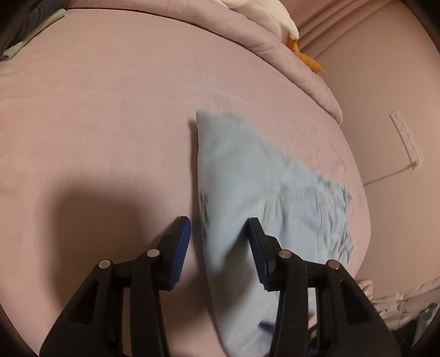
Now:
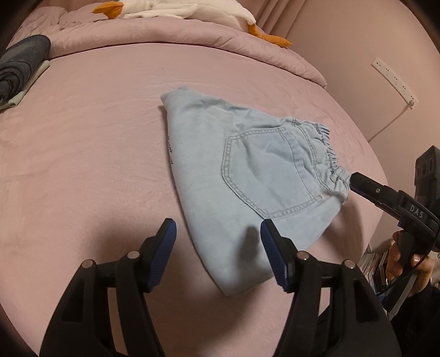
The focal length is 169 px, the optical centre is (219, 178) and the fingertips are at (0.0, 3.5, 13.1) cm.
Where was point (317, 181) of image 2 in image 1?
[327, 251]
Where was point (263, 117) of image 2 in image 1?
[305, 175]
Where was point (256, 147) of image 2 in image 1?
[292, 216]
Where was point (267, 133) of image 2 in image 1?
[305, 199]
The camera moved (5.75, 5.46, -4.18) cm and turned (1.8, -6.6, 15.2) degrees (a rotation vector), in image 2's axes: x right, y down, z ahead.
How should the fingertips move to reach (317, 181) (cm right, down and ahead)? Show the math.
In image 1: (327, 251)
Lens distortion: too large to triangulate
Estimated depth: about 18.4 cm
Right of the camera: about 12.1 cm
Down from the camera: about 0.4 cm
From the fingertips = (right, down, depth) - fingertips = (12.1, 0.4, 18.4) - (0.0, 3.5, 13.1) = (12.1, -3.1, 5.3) cm
Is that point where the fingertips would close? no
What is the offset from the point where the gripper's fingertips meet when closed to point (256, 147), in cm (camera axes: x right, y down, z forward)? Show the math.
In image 1: (292, 216)
Lens distortion: too large to triangulate
Estimated depth: about 17.9 cm
Right of the camera = (x - centre x) * depth / focal length = (256 - 219) * 17.9 / 169 = 3.9 cm
Down from the camera = (y - centre y) * depth / focal length = (147 - 178) * 17.9 / 169 = -3.3 cm
From the fingertips = (right, down, depth) - fingertips = (3.9, -3.3, 17.9) - (0.0, 3.5, 13.1) = (3.9, -6.8, 4.8) cm
Is that point where the fingertips would close? no
